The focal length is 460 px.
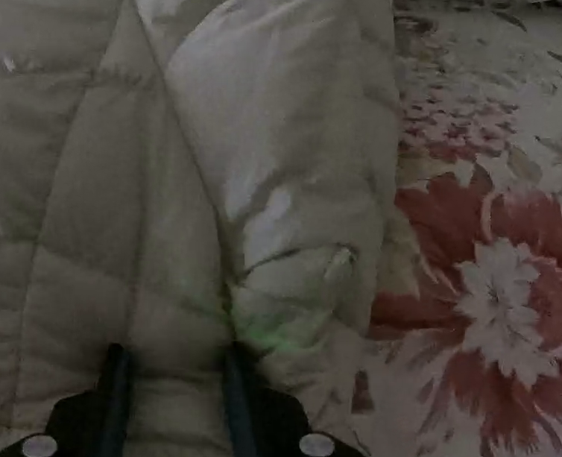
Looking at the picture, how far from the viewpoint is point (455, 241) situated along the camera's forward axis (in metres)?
0.166

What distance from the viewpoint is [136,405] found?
103 mm

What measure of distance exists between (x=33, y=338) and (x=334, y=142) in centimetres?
8.9

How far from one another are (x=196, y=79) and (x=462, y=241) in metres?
0.113

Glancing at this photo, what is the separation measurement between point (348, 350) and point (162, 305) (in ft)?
0.163

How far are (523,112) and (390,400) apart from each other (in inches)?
6.94

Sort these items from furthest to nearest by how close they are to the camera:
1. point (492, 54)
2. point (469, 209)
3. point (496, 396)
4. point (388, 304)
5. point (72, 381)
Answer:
point (492, 54) → point (469, 209) → point (388, 304) → point (496, 396) → point (72, 381)

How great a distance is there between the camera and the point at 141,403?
10.3cm

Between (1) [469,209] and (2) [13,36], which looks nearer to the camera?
(2) [13,36]

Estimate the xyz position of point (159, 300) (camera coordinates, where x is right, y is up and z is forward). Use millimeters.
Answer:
(-29, -17, 106)

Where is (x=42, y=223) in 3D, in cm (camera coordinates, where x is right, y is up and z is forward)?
(-5.6, 0.2, 9.9)

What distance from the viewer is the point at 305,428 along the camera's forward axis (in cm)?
8.2

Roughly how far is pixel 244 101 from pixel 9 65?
0.217ft

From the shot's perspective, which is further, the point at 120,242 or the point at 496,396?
the point at 496,396

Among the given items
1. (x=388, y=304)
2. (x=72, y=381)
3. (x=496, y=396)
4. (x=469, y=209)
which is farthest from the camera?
(x=469, y=209)

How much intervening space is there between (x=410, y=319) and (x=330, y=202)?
0.058 metres

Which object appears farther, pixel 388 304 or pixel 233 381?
pixel 388 304

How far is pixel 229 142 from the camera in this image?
0.365 feet

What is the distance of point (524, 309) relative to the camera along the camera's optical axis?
0.147 metres

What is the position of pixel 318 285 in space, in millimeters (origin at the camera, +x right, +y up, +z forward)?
(9, -13, 107)

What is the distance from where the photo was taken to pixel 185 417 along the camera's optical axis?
103 mm

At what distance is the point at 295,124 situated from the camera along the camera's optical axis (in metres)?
0.112

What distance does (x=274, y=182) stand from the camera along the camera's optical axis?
0.108 m
